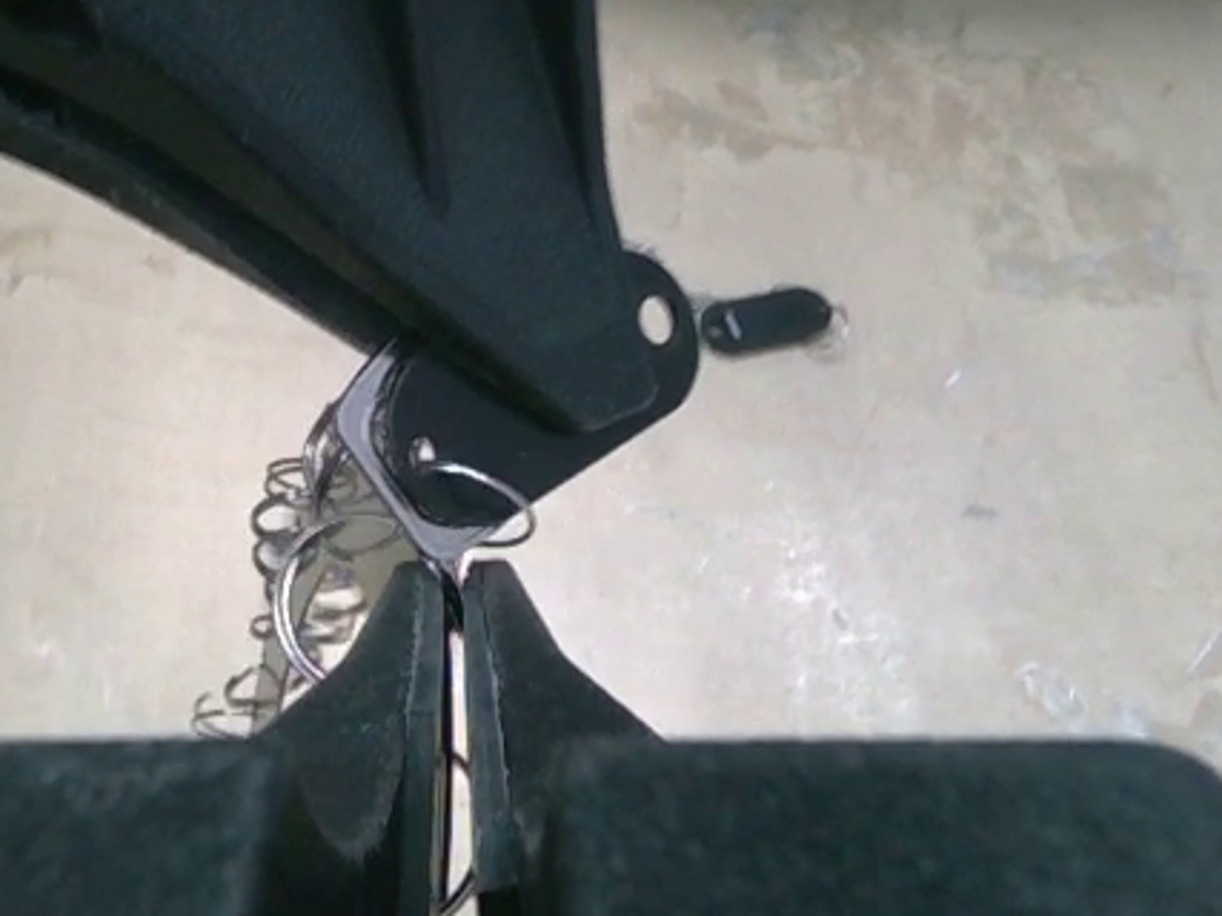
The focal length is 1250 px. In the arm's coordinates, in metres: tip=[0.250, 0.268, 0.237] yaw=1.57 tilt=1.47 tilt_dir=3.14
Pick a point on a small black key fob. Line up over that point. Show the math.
Small black key fob: at (774, 322)
Going straight down, the gripper lands at: (456, 545)
Error right in the image ~ 0.109 m
Error up in the image ~ 0.203 m
Image right, in the arm's axes = (cos(yaw), sin(yaw)) = (cos(1.57), sin(1.57)) = (0.001, 1.000)
Image up, in the arm's axes = (-sin(yaw), cos(yaw)) = (-1.000, 0.001)
Move = error right * image right + error up * image up = 0.109 * (0.001, 1.000) + 0.203 * (-1.000, 0.001) = (-0.203, 0.109) m
Goal = tip + move = (0.250, 0.268) + (-0.203, 0.109) = (0.047, 0.377) m
Distance to move = sqrt((-0.203)**2 + 0.109**2) = 0.230 m
Lined up already (within 0.02 m)? 0.230 >= 0.02, so no
